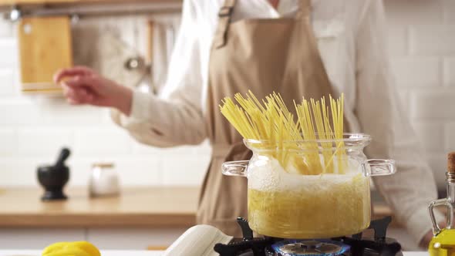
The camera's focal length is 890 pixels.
gripper opening for the white ceramic jar: 0.3 feet
the glass saucepan len: 0.8 feet
which nearer the glass saucepan or the white ceramic jar: the glass saucepan
3D dist the white ceramic jar located at <103, 180> to the glass saucepan located at <308, 186>: 5.7 feet
